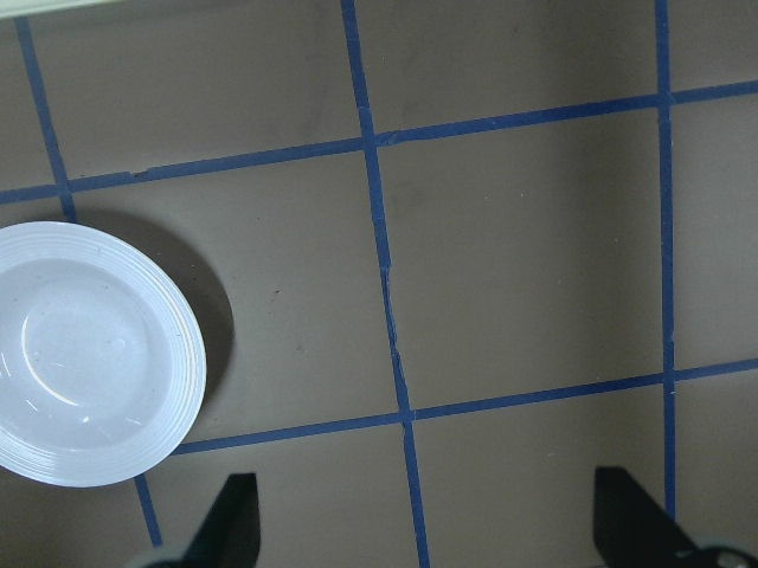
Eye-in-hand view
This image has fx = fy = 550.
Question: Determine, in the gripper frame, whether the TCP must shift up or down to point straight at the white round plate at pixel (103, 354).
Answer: down

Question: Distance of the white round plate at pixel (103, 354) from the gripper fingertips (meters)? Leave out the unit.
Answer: 0.389

